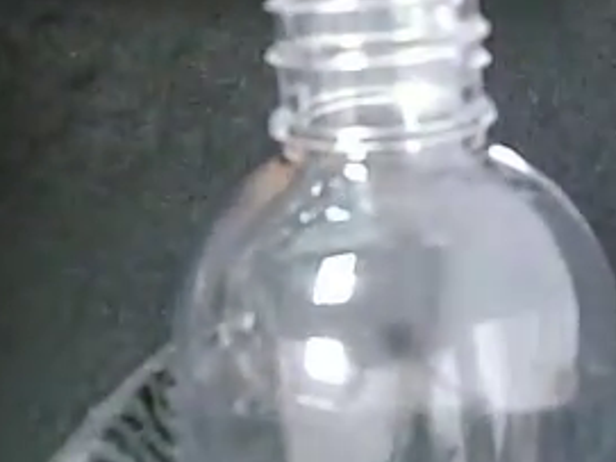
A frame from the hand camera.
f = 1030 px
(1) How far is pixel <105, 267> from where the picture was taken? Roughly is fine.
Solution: 8 inches
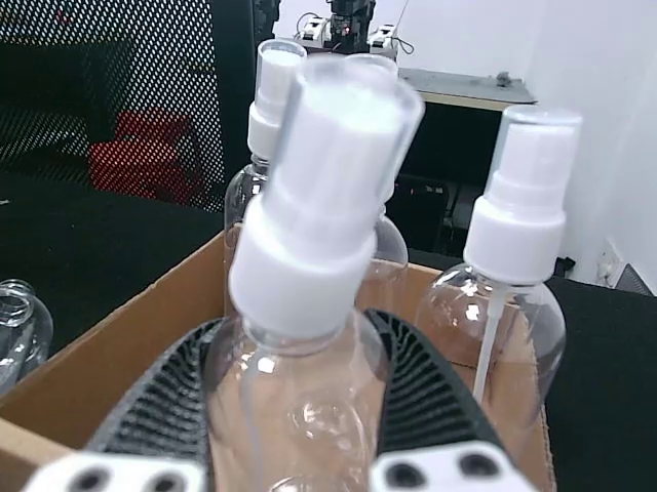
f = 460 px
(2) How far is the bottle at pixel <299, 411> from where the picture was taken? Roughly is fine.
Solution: 4 inches
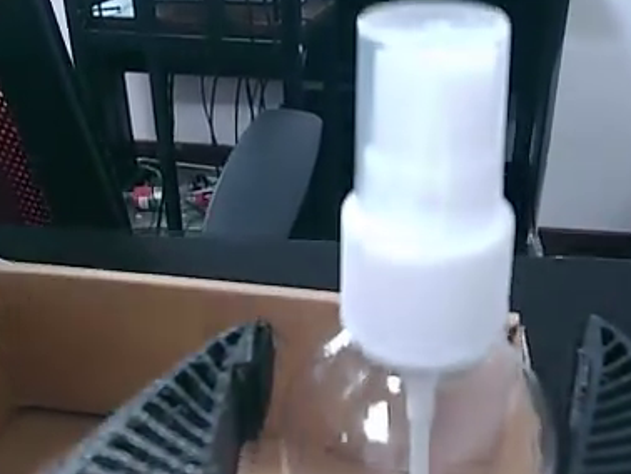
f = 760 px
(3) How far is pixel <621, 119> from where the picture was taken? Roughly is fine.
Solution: 64 inches
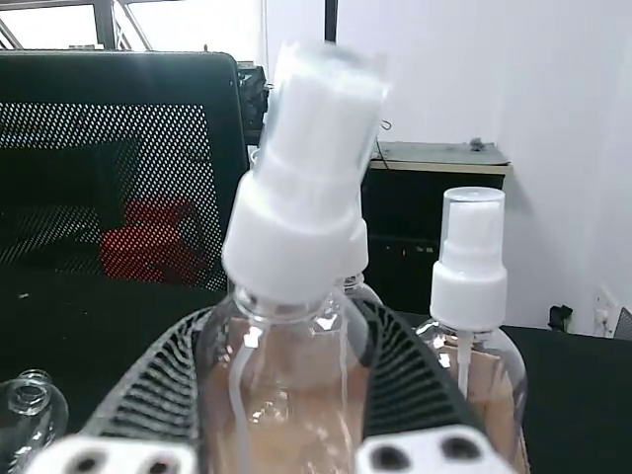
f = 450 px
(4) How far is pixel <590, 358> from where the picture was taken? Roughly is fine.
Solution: 11 inches
